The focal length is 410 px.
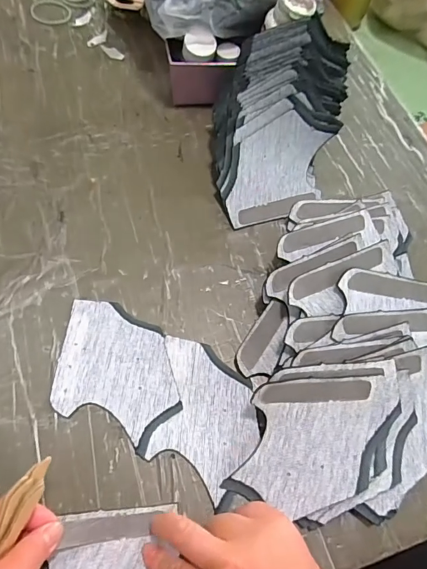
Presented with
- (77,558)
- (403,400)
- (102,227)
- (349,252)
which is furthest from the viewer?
(102,227)

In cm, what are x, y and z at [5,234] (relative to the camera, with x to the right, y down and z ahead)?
(-21.4, -5.1, 41.9)

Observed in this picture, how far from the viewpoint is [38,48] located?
1.775ft

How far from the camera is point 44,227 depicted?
42.5cm

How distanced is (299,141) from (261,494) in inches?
13.26

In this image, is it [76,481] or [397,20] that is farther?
[397,20]

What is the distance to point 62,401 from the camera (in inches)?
13.67

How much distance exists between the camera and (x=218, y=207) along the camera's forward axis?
1.464 ft

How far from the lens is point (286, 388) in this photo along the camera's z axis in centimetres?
32.1

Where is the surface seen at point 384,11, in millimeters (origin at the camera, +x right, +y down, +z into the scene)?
(267, -426, 635)

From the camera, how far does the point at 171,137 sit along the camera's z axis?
488 mm

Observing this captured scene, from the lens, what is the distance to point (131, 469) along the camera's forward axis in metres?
0.328

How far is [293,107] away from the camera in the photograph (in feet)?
1.340

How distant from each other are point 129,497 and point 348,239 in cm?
29.2

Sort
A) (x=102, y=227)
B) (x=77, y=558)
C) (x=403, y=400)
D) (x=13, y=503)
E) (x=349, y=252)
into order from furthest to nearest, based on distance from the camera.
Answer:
(x=102, y=227), (x=349, y=252), (x=403, y=400), (x=77, y=558), (x=13, y=503)

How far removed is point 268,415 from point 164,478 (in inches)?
3.82

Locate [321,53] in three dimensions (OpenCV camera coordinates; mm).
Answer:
(108, -232, 409)

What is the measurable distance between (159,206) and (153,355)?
0.168 m

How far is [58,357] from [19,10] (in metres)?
0.507

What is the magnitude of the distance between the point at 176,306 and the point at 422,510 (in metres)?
0.267

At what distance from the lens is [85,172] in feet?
1.504

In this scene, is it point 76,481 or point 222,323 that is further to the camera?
point 222,323

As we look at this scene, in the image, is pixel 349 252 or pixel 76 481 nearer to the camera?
pixel 76 481
